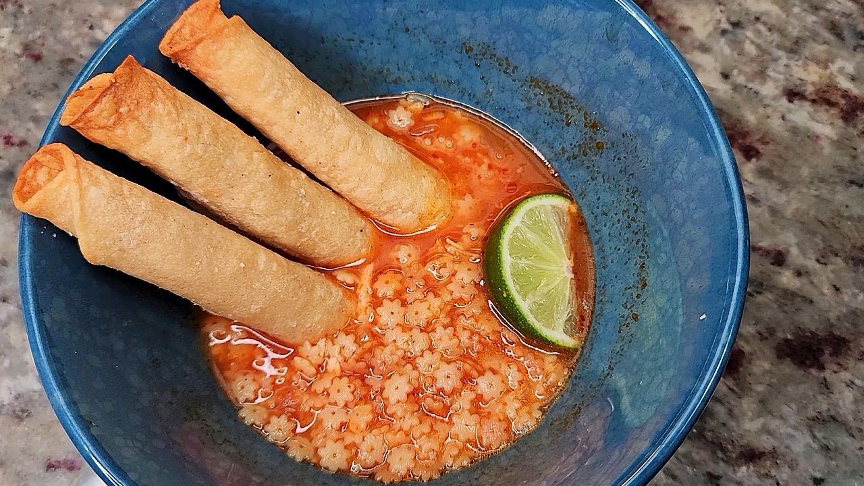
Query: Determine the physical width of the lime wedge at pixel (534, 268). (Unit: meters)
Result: 0.026 meters.
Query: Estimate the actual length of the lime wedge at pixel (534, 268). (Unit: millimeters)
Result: 44 millimeters.
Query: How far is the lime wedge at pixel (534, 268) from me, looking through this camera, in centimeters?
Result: 28.2 centimeters.
